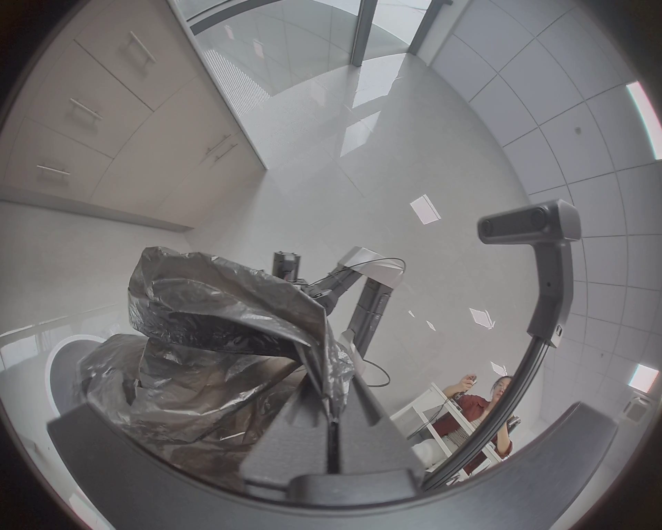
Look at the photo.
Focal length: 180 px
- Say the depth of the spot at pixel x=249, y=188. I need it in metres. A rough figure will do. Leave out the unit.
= 1.10
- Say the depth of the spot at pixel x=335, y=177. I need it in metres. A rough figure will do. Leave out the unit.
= 1.14
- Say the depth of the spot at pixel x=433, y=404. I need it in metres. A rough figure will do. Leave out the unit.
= 0.81
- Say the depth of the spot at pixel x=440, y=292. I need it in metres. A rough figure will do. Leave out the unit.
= 1.23
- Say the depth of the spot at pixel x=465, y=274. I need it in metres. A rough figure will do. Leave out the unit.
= 1.24
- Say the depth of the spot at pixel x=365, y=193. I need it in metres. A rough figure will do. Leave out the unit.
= 1.16
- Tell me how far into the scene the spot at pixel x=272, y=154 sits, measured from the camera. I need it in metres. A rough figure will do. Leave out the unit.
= 1.10
